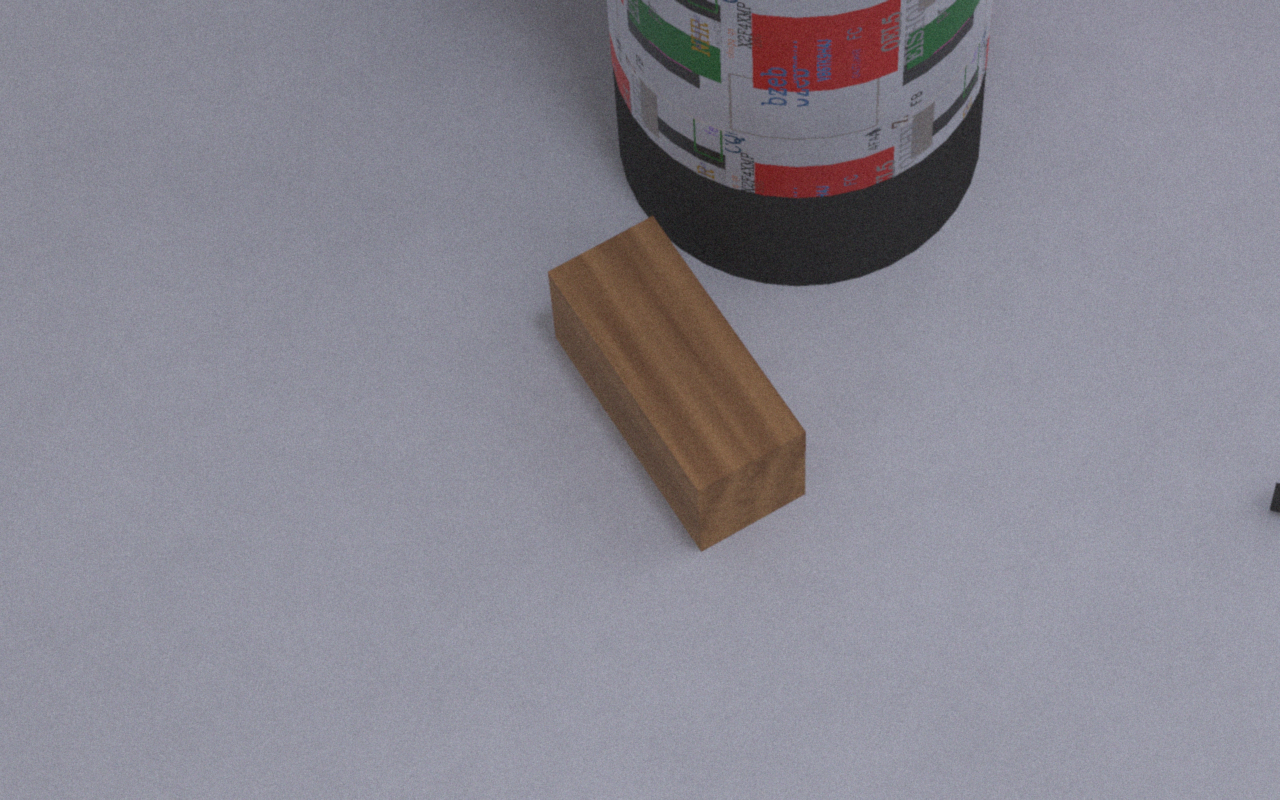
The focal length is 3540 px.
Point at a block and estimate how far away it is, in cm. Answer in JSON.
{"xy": [678, 383], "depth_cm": 79.3}
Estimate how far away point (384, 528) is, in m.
0.81
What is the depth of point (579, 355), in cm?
82.1
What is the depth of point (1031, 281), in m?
0.84
